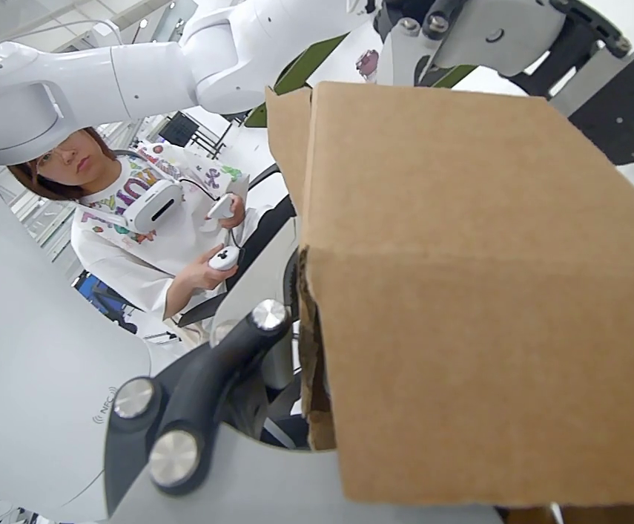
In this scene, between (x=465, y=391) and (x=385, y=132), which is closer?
(x=465, y=391)

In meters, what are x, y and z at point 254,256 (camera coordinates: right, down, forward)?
(-0.147, -0.016, 0.827)

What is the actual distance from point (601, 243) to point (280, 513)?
74 millimetres

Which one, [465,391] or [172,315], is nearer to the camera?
[465,391]

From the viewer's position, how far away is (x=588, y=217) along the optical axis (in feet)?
0.235

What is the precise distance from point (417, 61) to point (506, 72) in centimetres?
7.2

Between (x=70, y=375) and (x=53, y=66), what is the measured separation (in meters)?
0.348

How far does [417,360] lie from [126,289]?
35.57 inches

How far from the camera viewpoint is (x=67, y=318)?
38.7 cm

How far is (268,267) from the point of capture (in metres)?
0.104

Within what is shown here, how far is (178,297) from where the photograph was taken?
84.2 cm

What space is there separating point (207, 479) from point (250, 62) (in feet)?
1.368

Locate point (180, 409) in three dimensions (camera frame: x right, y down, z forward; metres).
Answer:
(-0.025, 0.026, 0.067)

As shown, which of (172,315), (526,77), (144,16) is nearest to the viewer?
(526,77)

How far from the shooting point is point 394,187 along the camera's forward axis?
3.03 inches

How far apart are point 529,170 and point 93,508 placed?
52.3 centimetres

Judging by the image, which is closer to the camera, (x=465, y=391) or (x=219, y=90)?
(x=465, y=391)

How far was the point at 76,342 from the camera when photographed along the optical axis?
0.390 m

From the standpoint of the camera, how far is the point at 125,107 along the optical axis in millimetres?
425

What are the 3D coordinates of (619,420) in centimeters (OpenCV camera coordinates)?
(5.0, 2.6, 5.7)

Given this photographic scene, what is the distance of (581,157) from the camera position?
0.285ft

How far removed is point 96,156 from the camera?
30.35 inches

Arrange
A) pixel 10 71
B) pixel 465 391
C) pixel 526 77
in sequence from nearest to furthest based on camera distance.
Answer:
1. pixel 465 391
2. pixel 526 77
3. pixel 10 71
